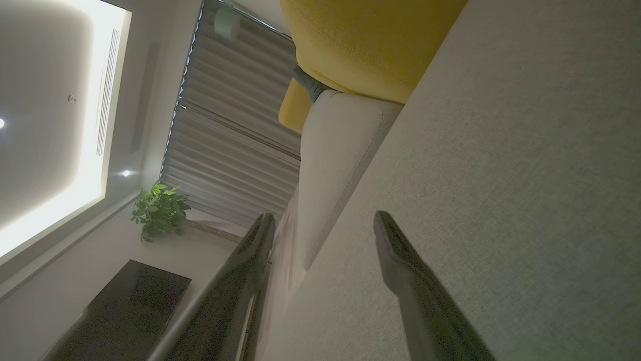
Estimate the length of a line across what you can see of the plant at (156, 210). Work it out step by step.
Actual size ≈ 73.4 cm
Opposite edges: (132, 218), (185, 202)
Apparent size = √((185 − 132)² + (218 − 202)²) = 55 px
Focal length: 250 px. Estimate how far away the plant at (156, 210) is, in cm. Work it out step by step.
Distance from the camera = focal length × actual size / apparent size = 250 × 73.4 / 55 = 333.6 cm
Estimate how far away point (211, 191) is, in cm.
415.8
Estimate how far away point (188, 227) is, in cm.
365.3
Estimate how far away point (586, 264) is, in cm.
11.9
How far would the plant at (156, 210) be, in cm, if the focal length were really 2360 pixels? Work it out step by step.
Distance from the camera = focal length × actual size / apparent size = 2360 × 73.4 / 55 = 3149.5 cm
